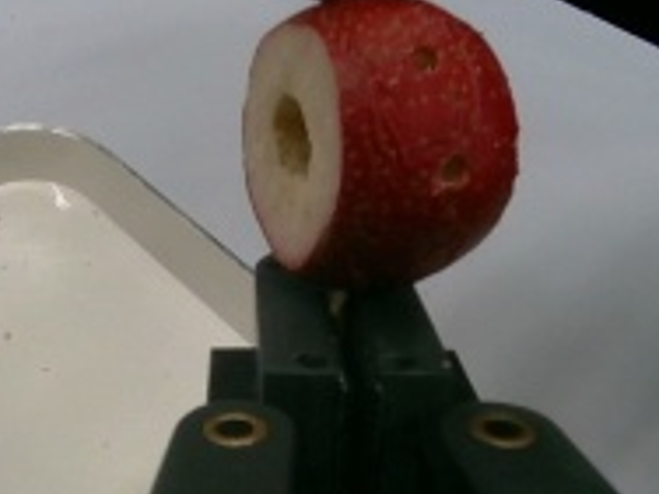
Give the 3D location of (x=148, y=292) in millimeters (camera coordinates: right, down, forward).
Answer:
(-55, 14, 226)

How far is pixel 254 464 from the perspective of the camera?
0.216 ft

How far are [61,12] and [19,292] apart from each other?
17.8cm

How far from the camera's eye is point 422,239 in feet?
0.277

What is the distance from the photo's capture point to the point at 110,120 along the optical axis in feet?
0.947

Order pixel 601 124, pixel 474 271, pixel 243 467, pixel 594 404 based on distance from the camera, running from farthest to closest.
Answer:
1. pixel 601 124
2. pixel 474 271
3. pixel 594 404
4. pixel 243 467

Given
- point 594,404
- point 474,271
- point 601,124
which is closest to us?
point 594,404

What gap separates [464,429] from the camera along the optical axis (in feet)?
0.238

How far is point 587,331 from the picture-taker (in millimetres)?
261

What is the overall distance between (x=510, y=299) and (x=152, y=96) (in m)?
0.160

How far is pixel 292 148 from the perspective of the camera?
0.316 feet

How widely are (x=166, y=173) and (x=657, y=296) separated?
0.592ft

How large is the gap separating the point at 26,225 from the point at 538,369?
16.7cm

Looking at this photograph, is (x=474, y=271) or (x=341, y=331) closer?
(x=341, y=331)

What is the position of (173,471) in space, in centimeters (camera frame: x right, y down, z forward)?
(-1.4, 1.9, 6.4)

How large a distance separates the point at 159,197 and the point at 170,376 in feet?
0.192

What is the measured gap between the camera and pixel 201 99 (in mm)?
313

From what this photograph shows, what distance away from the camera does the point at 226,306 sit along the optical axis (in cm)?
22.3

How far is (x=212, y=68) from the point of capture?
333 mm

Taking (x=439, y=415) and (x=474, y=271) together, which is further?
(x=474, y=271)

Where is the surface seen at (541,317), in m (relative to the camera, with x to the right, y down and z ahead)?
(0.070, 0.024, 0.262)

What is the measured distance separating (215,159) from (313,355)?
0.701ft

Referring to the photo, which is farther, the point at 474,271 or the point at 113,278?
the point at 474,271
